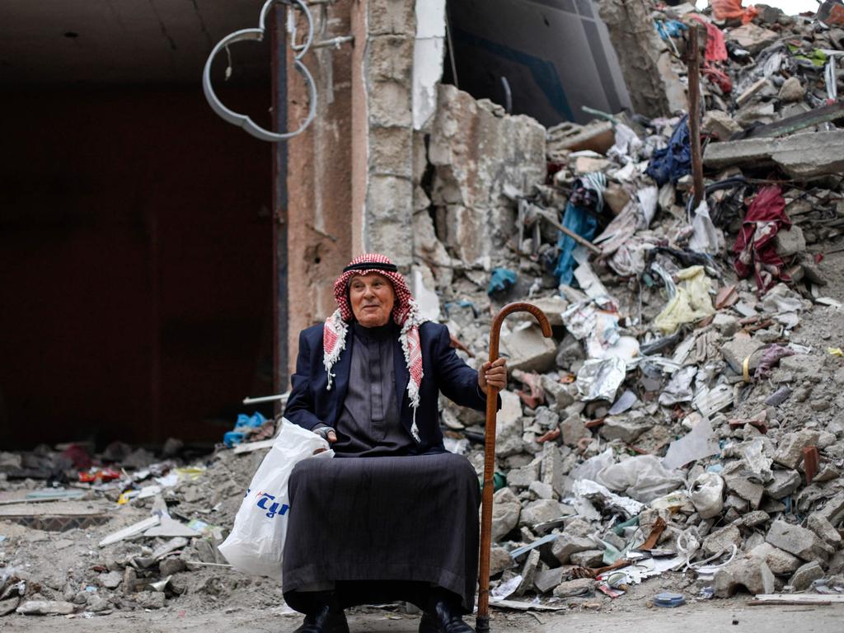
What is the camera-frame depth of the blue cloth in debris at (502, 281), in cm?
648.8
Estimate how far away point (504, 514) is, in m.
4.762
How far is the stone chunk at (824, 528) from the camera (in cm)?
408.2
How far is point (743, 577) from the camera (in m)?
3.906
